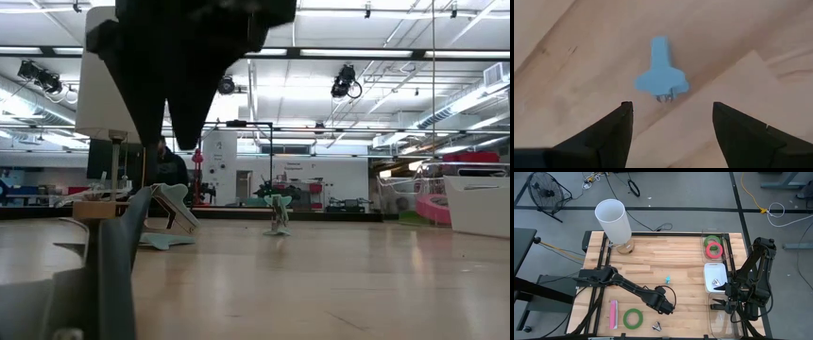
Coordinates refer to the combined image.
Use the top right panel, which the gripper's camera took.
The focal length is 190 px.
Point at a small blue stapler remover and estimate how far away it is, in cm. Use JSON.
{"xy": [661, 72], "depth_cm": 12.9}
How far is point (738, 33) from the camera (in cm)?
16.0
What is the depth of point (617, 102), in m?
0.19
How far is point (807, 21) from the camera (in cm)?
14.9
